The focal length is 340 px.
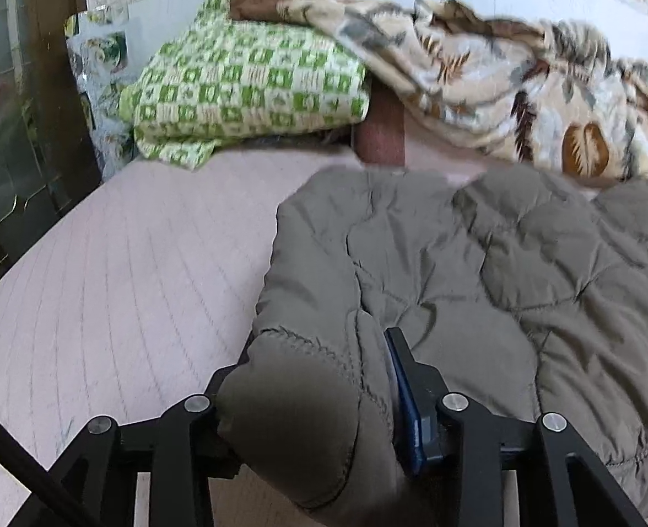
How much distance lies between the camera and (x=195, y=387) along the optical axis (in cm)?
24.1

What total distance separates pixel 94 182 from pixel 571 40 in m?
1.419

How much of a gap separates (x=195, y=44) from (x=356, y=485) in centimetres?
75.7

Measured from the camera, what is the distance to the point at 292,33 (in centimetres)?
51.7

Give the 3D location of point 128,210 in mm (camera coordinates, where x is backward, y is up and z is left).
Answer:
(-496, 85, 327)

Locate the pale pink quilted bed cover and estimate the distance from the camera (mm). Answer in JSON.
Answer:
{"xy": [107, 278], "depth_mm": 358}

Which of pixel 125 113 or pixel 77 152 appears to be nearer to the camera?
pixel 125 113

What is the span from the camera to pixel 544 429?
0.194ft

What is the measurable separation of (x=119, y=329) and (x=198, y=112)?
43.9 cm

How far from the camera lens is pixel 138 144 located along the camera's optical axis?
2.045 feet

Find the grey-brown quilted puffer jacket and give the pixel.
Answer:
[520,278]

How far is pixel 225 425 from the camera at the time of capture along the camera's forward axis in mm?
70

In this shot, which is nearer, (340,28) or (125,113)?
(340,28)

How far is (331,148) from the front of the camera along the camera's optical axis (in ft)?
2.174

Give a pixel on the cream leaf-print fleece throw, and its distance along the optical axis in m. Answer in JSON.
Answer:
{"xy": [520, 90], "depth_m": 0.507}

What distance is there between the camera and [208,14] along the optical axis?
0.656 meters

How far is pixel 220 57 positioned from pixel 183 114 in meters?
0.131

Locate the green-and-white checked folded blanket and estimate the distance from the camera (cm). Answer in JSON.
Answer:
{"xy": [246, 96], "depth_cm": 53.0}

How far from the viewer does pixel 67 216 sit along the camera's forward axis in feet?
1.696

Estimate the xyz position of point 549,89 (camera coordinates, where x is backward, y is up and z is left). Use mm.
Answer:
(-499, 341, -449)

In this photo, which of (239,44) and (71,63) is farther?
(71,63)
